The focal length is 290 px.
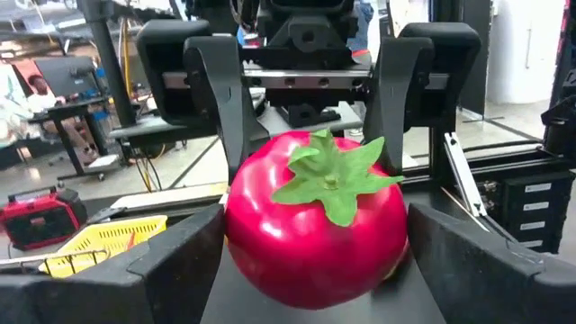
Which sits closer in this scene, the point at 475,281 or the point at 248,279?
the point at 475,281

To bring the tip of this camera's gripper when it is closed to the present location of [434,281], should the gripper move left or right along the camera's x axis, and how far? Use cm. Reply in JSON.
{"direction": "right", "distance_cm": 3.4}

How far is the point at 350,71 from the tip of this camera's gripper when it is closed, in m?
0.098

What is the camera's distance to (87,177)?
3733mm

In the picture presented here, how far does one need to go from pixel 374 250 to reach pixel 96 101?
4454 millimetres

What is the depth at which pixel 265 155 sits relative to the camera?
0.360ft

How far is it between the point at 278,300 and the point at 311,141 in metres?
0.057

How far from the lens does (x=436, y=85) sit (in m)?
0.172

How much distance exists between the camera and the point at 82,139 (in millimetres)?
3932

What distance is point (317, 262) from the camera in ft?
0.297

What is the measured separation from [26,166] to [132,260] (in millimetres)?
5900

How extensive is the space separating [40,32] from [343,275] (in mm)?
6015

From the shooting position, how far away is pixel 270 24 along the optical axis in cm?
16.9

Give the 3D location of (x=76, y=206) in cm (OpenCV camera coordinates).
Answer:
(-179.5, 35.0, 242.4)

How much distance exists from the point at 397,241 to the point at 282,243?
39 mm

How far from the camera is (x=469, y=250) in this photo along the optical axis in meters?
0.073

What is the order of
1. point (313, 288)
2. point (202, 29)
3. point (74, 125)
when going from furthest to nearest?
point (74, 125), point (202, 29), point (313, 288)

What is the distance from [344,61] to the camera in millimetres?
170

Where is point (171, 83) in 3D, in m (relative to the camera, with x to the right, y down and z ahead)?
(-0.070, -0.048, 0.171)

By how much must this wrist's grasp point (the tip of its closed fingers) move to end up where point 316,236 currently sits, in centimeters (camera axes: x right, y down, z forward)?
(-0.2, 0.3, -1.9)

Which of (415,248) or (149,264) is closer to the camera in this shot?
(149,264)

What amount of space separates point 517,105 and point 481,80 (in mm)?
799

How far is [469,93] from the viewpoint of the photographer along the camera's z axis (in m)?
3.442

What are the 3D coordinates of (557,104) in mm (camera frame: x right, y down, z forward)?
(491, -110, 531)

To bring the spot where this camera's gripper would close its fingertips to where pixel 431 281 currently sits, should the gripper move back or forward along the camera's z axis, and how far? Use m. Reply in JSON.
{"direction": "back", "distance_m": 0.020}

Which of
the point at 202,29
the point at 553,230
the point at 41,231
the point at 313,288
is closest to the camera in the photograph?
the point at 313,288

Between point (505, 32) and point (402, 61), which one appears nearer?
point (402, 61)
